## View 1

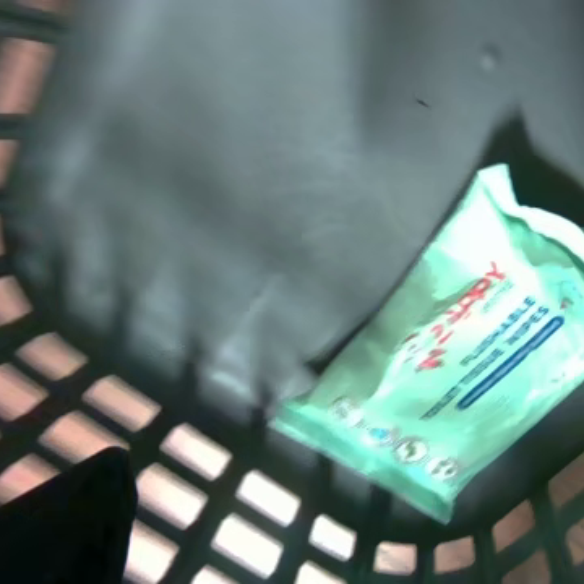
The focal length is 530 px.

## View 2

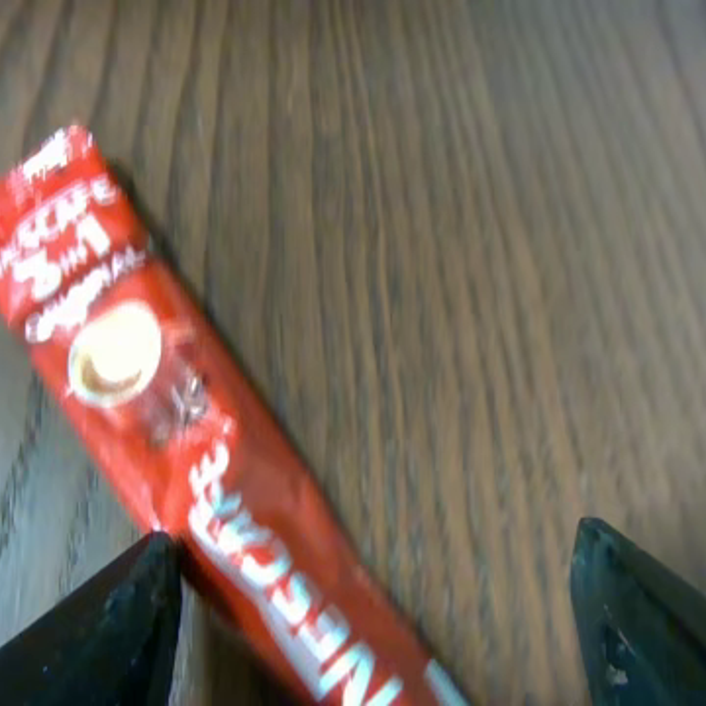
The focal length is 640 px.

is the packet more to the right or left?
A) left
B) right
A) left
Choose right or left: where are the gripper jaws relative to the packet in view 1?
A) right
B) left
B) left
